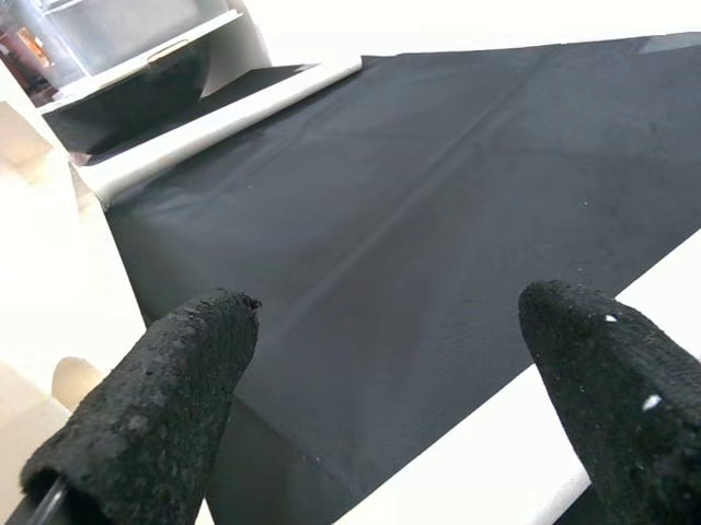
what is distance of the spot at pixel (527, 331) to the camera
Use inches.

4 inches.

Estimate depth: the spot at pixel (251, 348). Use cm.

10 centimeters.

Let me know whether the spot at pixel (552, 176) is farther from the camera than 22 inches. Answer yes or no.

No.

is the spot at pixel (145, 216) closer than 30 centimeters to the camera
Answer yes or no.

No.

